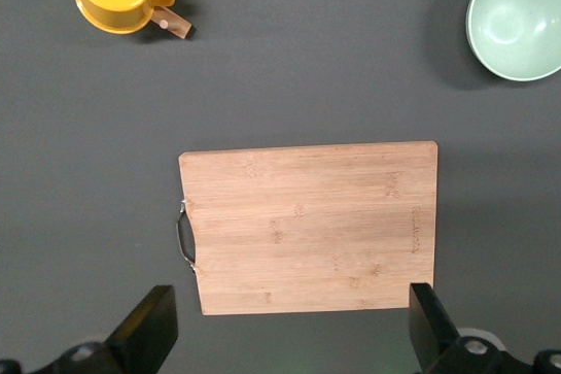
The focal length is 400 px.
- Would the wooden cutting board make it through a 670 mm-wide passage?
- yes
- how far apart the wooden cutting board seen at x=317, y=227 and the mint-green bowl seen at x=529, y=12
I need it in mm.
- That's roughly 367 mm.
